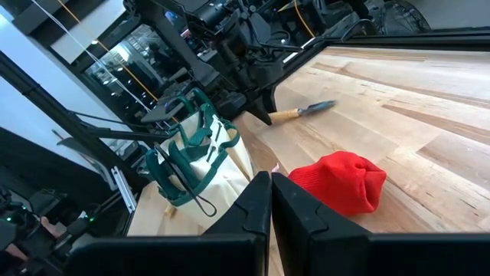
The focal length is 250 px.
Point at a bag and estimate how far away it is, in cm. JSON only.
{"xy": [203, 149], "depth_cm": 32.4}
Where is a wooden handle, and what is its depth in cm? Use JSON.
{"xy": [279, 116], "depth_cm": 54.4}
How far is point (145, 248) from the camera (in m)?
0.034
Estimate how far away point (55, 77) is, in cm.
319.7
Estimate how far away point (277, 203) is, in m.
0.086
